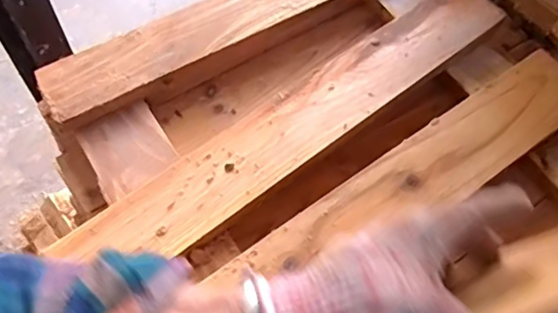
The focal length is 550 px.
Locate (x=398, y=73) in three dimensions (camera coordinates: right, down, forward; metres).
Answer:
(0.115, -0.081, 0.535)

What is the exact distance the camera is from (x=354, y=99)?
52.1 centimetres

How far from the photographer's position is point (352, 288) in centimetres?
29.8

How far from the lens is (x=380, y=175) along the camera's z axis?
48.1cm

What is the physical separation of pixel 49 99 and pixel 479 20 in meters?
0.434

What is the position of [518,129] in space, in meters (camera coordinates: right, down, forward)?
(0.217, -0.025, 0.508)

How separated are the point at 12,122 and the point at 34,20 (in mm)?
1755

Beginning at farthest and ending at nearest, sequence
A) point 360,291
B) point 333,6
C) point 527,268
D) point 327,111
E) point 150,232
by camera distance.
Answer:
point 333,6 → point 327,111 → point 150,232 → point 527,268 → point 360,291

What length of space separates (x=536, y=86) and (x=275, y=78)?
0.253 meters

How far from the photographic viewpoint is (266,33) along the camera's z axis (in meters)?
0.572

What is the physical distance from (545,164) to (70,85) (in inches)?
17.71

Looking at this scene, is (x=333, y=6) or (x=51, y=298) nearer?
(x=51, y=298)

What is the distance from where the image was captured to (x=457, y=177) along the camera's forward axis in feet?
1.597

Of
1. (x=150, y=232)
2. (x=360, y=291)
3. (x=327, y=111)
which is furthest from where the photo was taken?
(x=327, y=111)

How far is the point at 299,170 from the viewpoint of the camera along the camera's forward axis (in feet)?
1.594

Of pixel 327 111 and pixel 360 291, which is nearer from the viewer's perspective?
pixel 360 291

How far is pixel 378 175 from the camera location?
481 mm

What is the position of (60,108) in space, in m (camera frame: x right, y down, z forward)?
(-0.205, -0.045, 0.513)

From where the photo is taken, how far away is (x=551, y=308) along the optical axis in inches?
12.64

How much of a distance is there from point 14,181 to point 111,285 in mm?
2050

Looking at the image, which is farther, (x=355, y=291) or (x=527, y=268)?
(x=527, y=268)

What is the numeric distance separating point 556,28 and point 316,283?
16.41 inches

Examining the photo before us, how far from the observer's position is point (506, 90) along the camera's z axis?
52.7 centimetres
